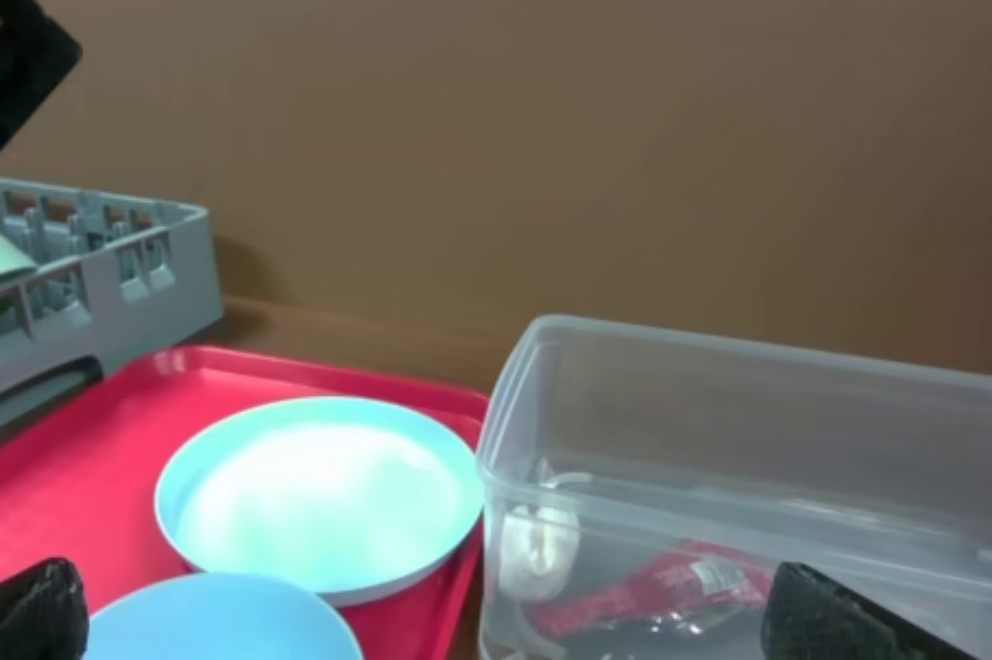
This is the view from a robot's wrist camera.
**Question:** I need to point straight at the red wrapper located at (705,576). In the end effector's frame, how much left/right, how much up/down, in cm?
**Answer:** 10.9 to the right / 13.0 down

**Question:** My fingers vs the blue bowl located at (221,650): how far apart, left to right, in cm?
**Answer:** 8.6 to the left

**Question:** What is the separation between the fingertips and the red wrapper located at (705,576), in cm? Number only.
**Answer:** 22.0

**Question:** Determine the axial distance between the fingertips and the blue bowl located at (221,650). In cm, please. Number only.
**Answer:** 14.0

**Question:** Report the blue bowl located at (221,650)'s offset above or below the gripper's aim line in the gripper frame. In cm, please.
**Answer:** 17.0 down

